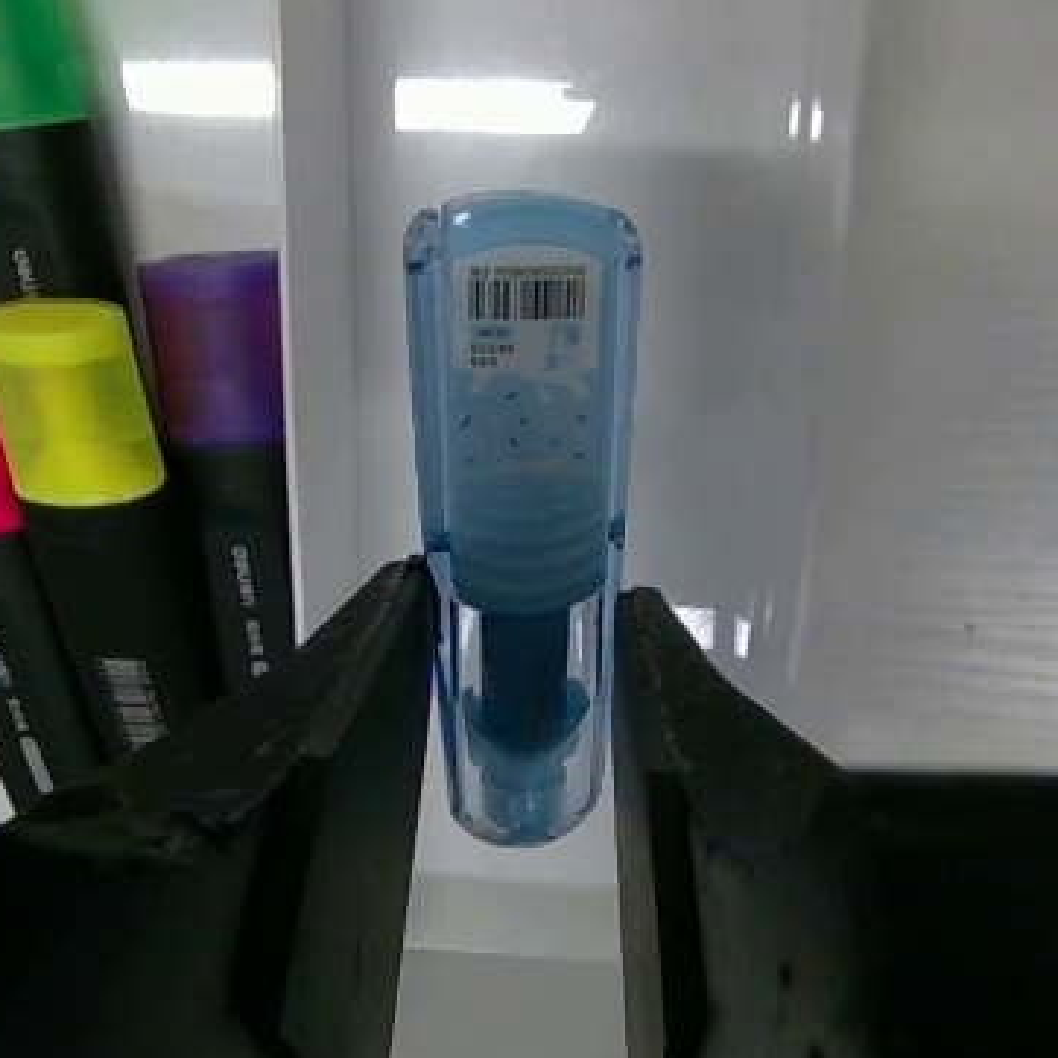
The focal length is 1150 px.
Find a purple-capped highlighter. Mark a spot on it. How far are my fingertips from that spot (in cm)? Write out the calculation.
Where the fingertips would meet: pixel (520, 601), depth ≈ 14.9 cm
Purple-capped highlighter: pixel (211, 302), depth ≈ 19.6 cm
Ahead = object depth - fingertip depth = 19.6 - 14.9 = 4.7 cm
Right of the fingertips ≈ -5.5 cm
Down from the fingertips ≈ -4.6 cm
Total distance = √(ahead² + right² + down²) = √(4.7² + (-5.5)² + (-4.6)²) = 8.6 cm
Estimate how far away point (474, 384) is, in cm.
13.0
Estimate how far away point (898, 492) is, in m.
0.220
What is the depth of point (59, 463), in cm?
19.3
